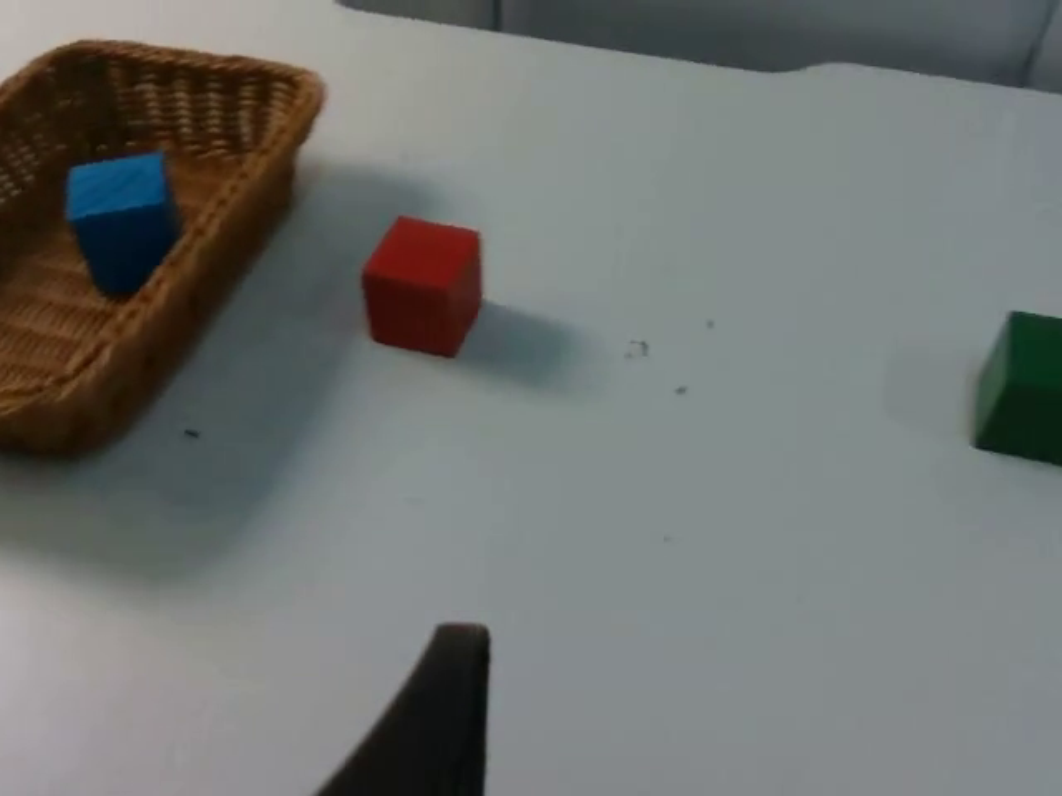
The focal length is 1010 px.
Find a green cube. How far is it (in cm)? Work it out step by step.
Pixel: (1021, 383)
Edges: (1016, 310), (1016, 456)
Apparent size = 456 - 310 = 146 px
Physical size ≈ 7.0 cm
Distance = focal length · physical size / apparent size = 1010 · 7.0 / 146 = 48.4 cm
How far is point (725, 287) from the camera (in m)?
0.585
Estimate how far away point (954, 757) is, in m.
0.397
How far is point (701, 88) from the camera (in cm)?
72.8
